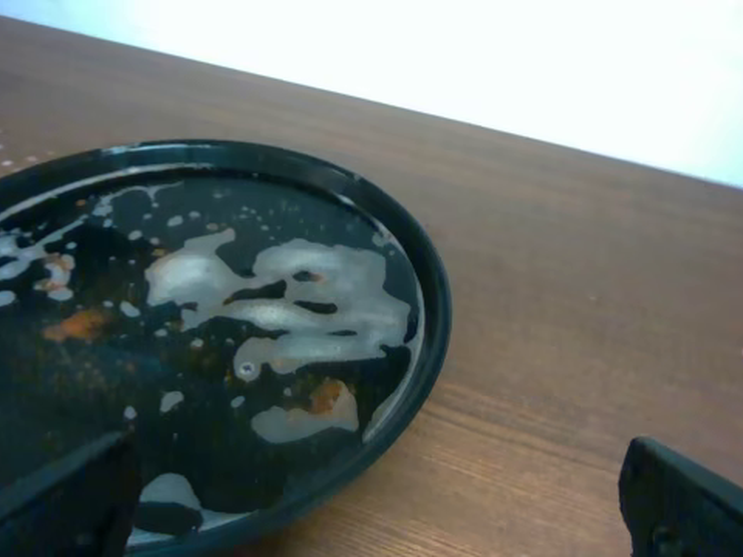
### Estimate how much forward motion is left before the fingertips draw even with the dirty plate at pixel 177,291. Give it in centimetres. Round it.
23 centimetres

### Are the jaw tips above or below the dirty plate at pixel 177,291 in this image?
below

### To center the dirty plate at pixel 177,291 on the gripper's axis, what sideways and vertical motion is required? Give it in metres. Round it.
0.14 metres left and 0.08 metres down

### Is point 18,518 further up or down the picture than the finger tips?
down

